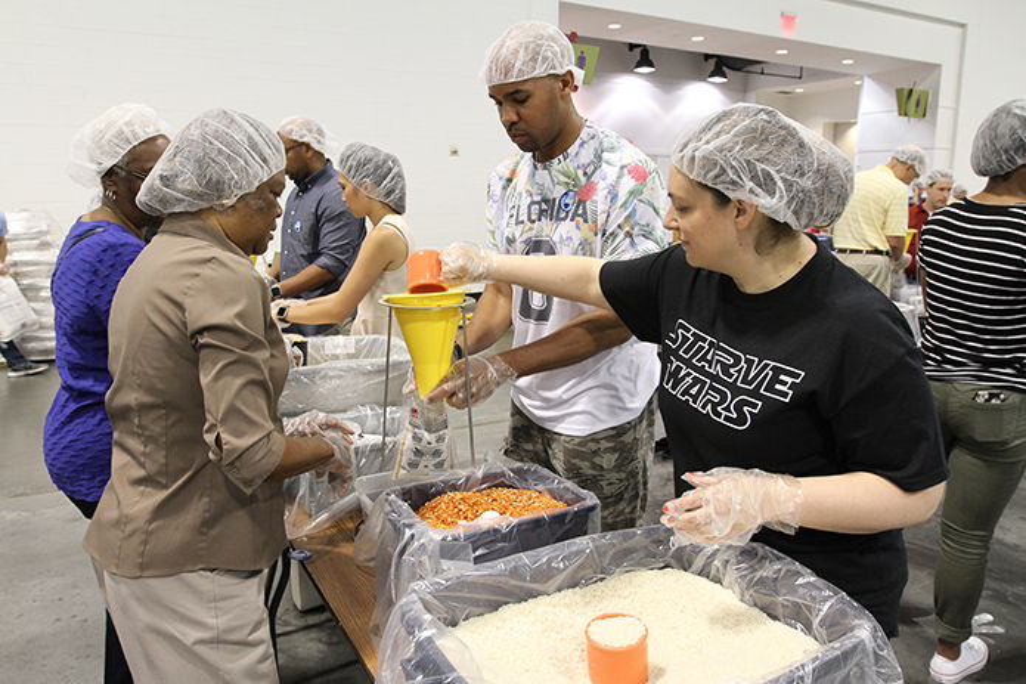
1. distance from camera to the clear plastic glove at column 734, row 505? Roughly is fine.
129 cm
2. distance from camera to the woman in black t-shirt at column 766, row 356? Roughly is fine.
138 cm
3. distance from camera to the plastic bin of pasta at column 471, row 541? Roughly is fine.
153 cm
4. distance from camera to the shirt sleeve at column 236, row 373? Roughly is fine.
146 cm
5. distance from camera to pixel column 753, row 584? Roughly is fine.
140 cm
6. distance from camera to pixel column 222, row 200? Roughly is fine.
160 cm
